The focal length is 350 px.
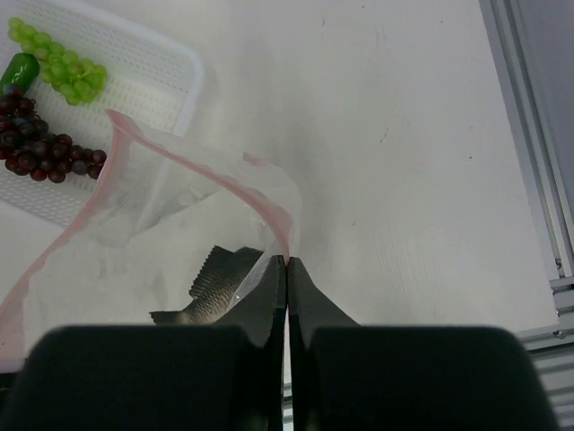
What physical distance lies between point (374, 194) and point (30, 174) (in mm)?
477

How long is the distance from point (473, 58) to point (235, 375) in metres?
0.580

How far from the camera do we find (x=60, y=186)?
50.6 cm

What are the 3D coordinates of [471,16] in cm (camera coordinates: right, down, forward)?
(25.8, -28.9, 49.5)

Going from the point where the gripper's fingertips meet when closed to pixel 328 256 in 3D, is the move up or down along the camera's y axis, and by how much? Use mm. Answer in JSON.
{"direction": "down", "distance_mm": 32}

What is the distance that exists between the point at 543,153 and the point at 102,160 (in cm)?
61.8

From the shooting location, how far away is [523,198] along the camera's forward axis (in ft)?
1.572

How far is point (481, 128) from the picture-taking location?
487 millimetres

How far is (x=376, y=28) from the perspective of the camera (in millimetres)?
501

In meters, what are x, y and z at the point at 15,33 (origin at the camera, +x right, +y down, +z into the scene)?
(-0.374, -0.252, 0.474)

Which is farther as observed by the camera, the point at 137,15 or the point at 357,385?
the point at 137,15

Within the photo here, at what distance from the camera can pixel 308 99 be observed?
19.70 inches

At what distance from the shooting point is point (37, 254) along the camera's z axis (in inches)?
20.20

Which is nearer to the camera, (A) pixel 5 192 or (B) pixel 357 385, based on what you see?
(B) pixel 357 385

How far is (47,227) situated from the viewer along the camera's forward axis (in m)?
0.407

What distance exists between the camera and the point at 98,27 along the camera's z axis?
42.2cm

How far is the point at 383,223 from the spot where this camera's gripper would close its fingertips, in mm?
362

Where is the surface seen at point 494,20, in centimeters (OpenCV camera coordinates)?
(29.3, -28.6, 49.9)

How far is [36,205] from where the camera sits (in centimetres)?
44.0

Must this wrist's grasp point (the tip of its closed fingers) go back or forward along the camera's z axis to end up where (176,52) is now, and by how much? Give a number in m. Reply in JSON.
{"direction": "forward", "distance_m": 0.255}

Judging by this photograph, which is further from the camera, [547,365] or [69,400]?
[547,365]

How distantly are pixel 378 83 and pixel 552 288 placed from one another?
0.370 m

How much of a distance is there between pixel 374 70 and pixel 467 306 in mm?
353

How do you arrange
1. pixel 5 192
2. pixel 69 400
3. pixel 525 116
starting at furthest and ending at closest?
1. pixel 525 116
2. pixel 5 192
3. pixel 69 400

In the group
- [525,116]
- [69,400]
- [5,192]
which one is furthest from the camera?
[525,116]

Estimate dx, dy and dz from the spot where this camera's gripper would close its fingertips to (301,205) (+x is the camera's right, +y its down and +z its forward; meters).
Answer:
(0.017, -0.039, 0.344)

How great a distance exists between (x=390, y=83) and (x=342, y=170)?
5.56 inches
